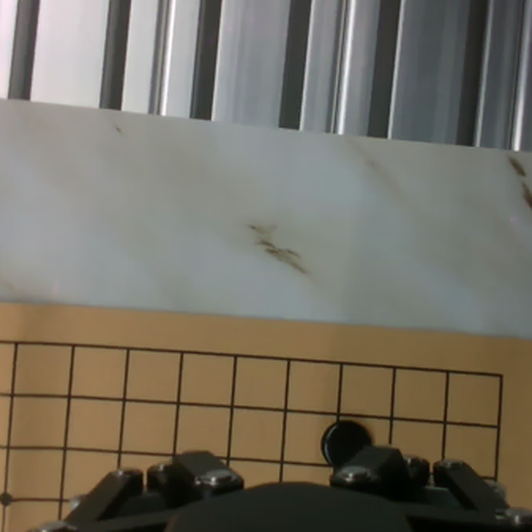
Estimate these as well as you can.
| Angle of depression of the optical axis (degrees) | 88 |
